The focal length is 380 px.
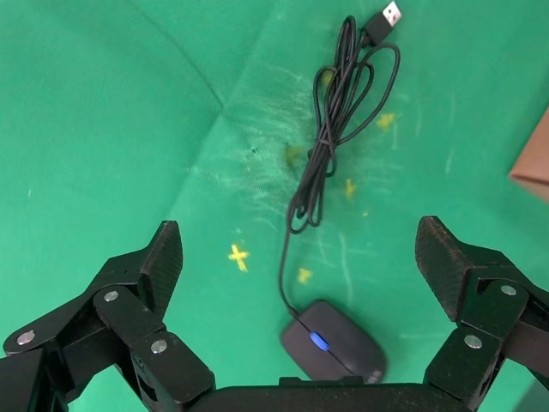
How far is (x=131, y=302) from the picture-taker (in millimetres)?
96

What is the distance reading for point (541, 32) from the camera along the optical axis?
30.0 centimetres

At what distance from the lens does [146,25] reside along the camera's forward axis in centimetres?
22.9

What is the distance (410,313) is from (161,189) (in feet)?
0.813

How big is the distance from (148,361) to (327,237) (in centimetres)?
23.5

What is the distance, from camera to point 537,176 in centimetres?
29.8

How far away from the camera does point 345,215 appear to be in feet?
0.983

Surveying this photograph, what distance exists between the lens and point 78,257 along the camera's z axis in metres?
0.257

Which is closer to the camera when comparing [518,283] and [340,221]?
[518,283]

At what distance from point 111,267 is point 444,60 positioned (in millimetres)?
280

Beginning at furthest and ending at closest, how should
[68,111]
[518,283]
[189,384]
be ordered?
[68,111], [518,283], [189,384]

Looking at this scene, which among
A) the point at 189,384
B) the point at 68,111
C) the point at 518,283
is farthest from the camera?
the point at 68,111

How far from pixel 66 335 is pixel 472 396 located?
0.090 m

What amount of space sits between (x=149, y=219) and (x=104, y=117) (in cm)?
7.3

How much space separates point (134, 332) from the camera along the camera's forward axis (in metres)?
0.085

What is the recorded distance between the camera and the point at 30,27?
0.216 metres

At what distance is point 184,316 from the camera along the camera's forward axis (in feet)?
0.952

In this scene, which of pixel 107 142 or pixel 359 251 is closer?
pixel 107 142

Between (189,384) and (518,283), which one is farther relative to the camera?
(518,283)

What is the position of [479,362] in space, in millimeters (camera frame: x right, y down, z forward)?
(42, 32, 75)

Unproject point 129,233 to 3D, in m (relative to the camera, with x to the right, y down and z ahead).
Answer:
(-0.101, 0.020, 0.262)

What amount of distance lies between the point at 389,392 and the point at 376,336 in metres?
0.298

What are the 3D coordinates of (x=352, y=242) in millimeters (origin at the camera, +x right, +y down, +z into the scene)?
(65, 30, 308)
